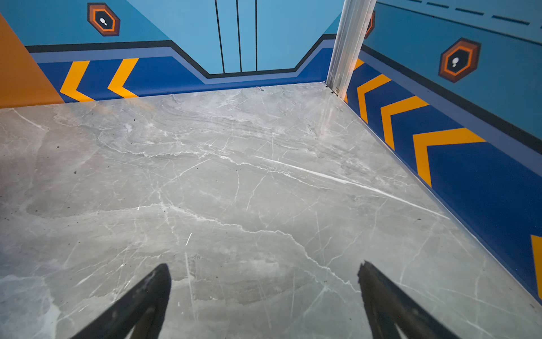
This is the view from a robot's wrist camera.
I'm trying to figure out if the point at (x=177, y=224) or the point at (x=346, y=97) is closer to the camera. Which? point at (x=177, y=224)
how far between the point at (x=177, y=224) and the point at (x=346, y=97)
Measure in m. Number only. 0.458
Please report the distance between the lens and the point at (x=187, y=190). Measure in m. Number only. 0.225
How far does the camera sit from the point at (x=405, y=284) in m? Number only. 0.166
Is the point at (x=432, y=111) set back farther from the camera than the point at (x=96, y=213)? Yes
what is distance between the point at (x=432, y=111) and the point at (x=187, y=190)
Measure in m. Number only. 0.360
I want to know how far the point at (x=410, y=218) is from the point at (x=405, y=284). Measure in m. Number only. 0.071
